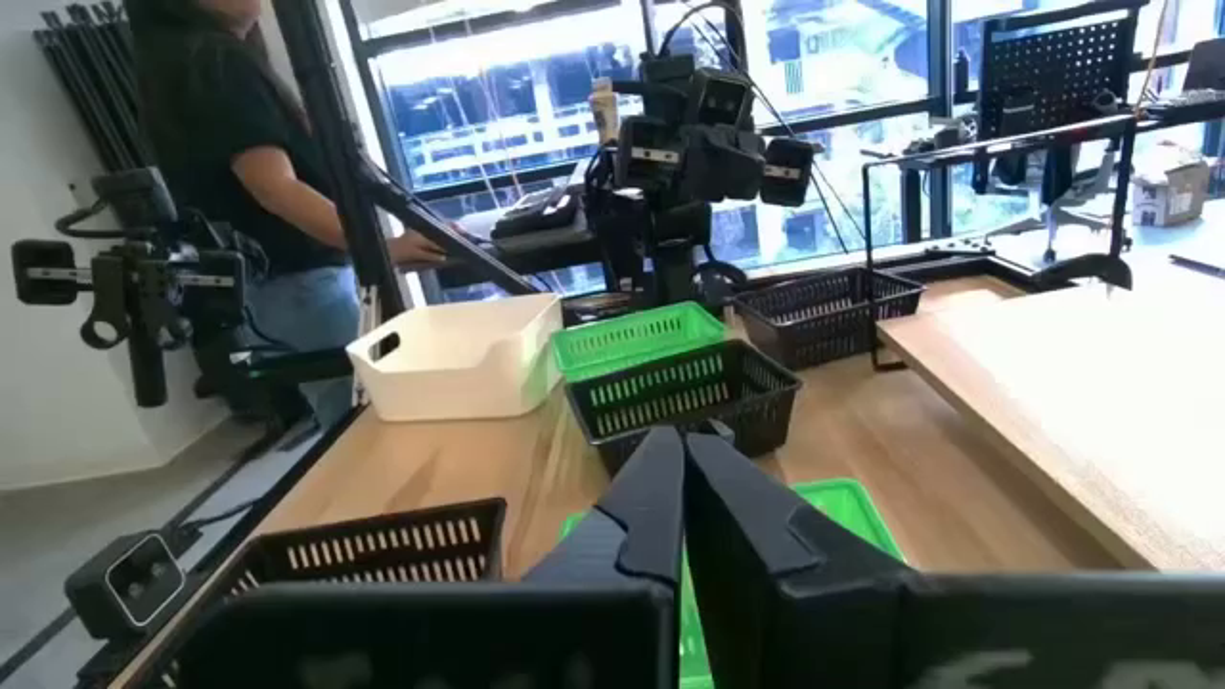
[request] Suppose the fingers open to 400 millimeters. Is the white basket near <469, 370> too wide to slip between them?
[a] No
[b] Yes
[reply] a
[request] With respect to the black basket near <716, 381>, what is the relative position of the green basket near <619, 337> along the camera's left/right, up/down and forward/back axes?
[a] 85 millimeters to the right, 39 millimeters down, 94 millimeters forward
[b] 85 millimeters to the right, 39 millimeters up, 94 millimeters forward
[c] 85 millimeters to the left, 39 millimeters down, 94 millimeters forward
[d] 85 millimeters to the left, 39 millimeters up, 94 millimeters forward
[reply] d
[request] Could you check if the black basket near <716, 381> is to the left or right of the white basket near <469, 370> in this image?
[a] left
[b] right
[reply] b
